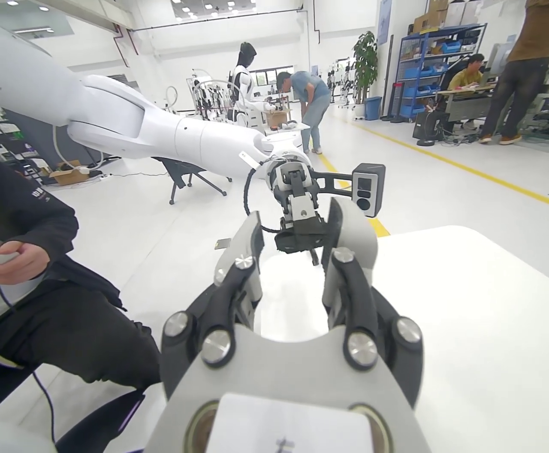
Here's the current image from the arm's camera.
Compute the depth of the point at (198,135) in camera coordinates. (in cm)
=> ~32.0 centimetres
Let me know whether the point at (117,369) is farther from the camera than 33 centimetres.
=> yes
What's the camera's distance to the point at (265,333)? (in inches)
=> ~14.0 inches
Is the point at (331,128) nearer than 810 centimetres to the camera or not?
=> yes
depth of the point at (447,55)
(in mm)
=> ~3627 millimetres
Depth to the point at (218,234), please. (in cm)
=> ~172.5 centimetres
